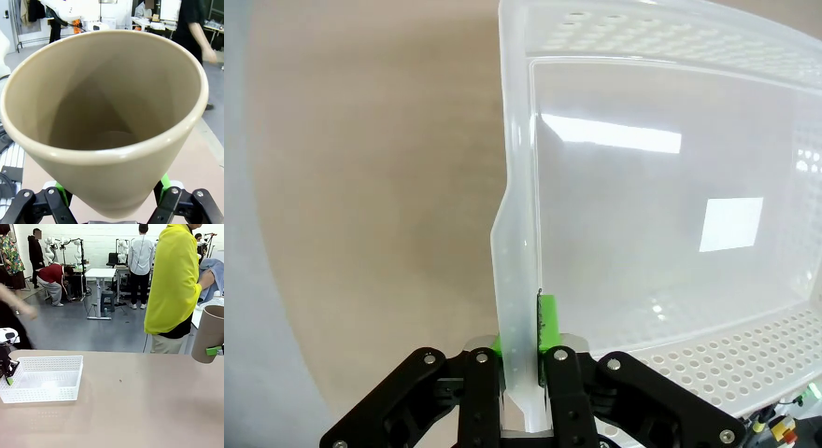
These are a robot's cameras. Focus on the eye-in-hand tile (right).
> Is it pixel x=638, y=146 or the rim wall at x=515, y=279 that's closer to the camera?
The rim wall at x=515, y=279
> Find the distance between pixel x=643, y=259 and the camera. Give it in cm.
20.9 cm
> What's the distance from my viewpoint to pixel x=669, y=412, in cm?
7.7 cm
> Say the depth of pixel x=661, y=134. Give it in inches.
7.1 in
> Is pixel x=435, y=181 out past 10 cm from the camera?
Yes
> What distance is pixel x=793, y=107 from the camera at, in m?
0.176 m
